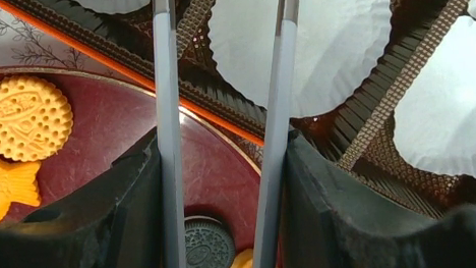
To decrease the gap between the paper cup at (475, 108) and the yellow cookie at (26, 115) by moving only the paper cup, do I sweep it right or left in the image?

left

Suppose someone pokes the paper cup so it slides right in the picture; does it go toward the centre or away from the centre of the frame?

away from the centre

